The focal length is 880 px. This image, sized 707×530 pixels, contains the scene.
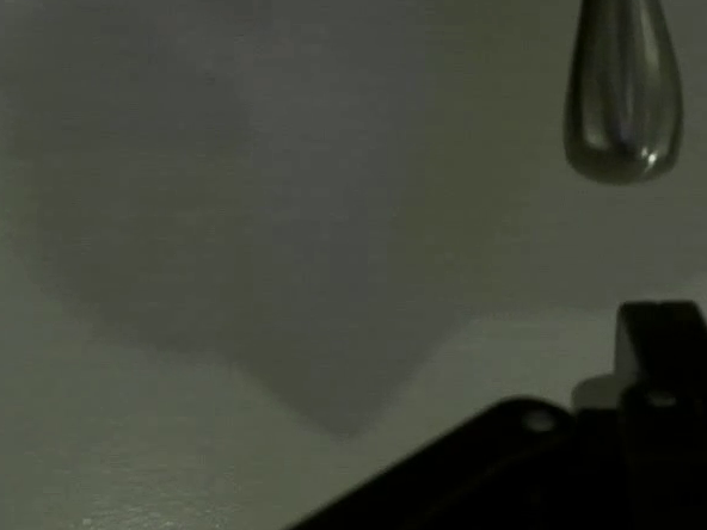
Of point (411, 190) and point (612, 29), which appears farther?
point (411, 190)

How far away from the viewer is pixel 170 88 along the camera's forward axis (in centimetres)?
32.0

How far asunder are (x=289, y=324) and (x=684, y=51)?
188mm

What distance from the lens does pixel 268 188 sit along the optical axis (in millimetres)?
329

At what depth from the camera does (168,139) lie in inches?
12.71

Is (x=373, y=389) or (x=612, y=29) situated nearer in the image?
(x=612, y=29)

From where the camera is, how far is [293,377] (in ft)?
1.121

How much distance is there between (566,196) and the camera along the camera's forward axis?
33.6 centimetres

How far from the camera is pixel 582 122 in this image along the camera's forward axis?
7.09 inches

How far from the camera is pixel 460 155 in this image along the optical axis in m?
0.331

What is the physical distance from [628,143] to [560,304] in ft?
0.572

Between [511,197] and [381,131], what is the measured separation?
56 mm

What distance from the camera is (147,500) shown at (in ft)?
1.133

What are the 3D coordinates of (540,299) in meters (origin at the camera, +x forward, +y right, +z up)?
(0.342, 0.074, -0.014)

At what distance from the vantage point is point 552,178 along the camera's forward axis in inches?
13.18

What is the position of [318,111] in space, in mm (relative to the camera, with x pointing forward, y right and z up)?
(325, -12, 56)

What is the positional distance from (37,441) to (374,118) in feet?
0.551

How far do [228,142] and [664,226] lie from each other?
6.80 inches

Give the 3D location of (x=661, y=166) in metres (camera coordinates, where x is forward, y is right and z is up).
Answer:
(0.177, 0.064, 0.021)

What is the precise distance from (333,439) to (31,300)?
118 millimetres
